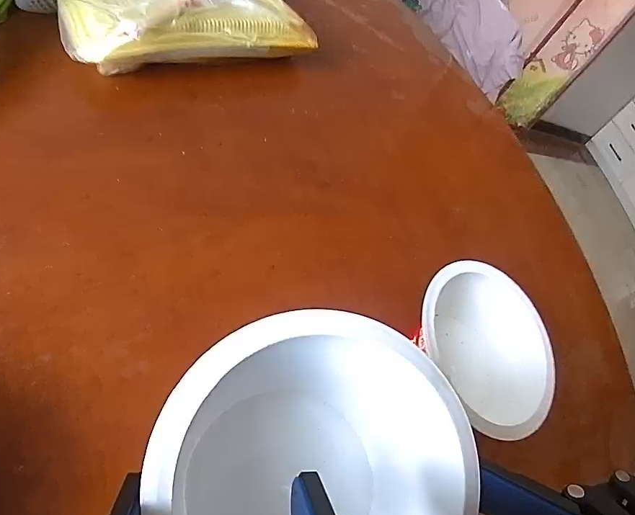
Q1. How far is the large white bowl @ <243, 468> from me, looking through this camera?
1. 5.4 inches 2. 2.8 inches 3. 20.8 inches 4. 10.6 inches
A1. 1

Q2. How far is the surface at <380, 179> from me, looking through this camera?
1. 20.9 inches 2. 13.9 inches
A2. 2

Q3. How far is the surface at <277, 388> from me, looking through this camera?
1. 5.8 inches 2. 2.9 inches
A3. 1

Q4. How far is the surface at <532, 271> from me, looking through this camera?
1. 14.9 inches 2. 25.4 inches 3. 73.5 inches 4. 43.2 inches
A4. 1

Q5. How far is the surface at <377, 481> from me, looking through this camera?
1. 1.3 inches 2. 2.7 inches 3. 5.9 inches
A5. 3

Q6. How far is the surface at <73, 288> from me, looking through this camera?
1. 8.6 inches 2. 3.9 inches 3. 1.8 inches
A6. 1

